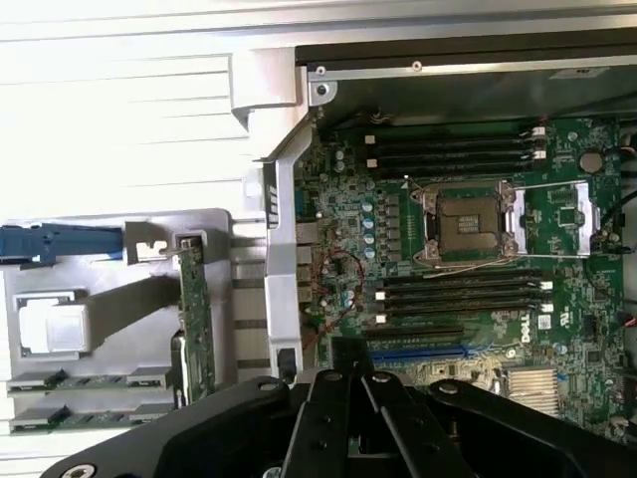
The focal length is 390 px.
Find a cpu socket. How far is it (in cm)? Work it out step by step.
Location: (465, 213)
Opposite edges: (463, 182), (463, 265)
Apparent size = 265 - 182 = 83 px
Physical size ≈ 7.5 cm
Distance from the camera = focal length × physical size / apparent size = 390 × 7.5 / 83 = 35.2 cm
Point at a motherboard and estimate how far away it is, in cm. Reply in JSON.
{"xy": [454, 248], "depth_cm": 35.3}
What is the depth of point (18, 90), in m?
0.37
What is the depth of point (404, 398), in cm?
9.8
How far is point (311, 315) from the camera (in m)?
0.36
